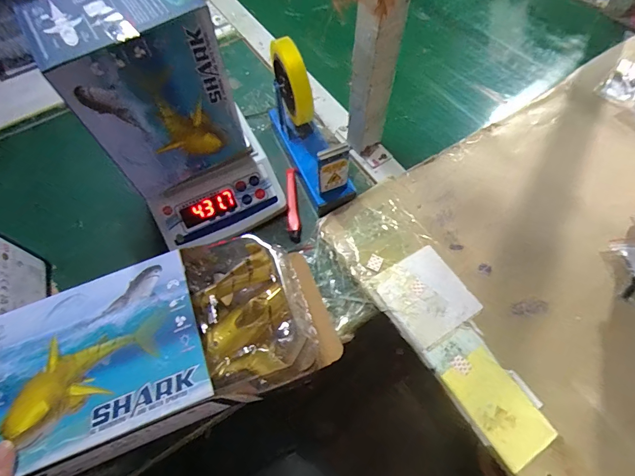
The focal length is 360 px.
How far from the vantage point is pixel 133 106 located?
34.8 cm

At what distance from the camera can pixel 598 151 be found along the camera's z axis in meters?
0.570

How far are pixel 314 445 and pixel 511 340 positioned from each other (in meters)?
0.813

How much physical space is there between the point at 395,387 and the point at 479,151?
0.769 metres

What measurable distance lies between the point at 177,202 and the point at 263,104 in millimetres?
254

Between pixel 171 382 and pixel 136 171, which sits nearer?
pixel 171 382

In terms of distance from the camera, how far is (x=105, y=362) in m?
0.337

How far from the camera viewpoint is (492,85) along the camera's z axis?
65.5 cm

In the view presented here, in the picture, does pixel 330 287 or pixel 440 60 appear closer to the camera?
pixel 330 287

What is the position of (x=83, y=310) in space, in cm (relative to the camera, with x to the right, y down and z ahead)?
(-23.6, 7.2, 36.0)

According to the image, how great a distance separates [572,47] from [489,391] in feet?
2.206

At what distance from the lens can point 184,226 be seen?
0.488 meters

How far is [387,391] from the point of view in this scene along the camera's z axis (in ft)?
3.584

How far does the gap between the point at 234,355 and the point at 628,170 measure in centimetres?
61.9

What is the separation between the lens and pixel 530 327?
0.452 metres

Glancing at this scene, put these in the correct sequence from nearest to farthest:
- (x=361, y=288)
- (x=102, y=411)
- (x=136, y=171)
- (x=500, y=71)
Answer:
(x=102, y=411)
(x=136, y=171)
(x=361, y=288)
(x=500, y=71)

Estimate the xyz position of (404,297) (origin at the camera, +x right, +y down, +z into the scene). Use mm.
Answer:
(107, 72, 459)

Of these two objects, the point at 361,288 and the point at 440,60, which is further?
the point at 440,60

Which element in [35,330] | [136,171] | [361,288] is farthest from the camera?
[361,288]

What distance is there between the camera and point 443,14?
0.769 m

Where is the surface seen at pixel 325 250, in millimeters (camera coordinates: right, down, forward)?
(9, 16, 494)

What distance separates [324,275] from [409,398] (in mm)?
762

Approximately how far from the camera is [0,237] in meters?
0.424
